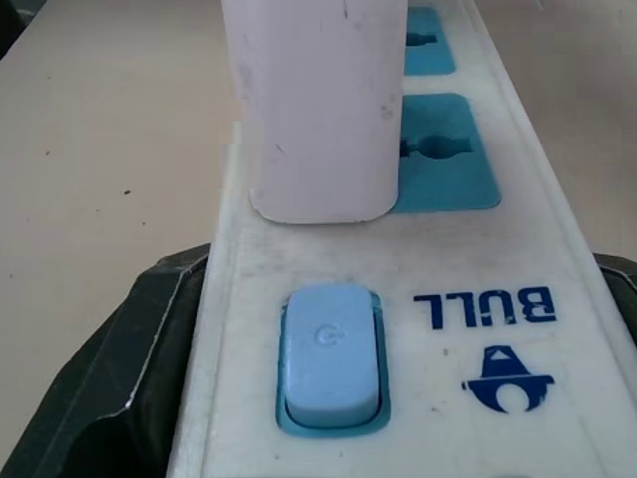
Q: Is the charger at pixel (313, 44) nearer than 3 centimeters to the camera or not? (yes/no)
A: No.
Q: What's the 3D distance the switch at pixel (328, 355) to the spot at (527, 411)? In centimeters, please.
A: 2.3 centimeters.
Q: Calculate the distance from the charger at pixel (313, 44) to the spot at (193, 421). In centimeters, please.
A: 4.6 centimeters.
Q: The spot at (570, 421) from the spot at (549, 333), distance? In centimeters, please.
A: 1.1 centimeters.
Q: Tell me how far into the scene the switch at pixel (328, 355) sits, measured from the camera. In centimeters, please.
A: 6.5 centimeters.
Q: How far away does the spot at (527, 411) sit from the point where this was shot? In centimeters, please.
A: 6.2 centimeters.
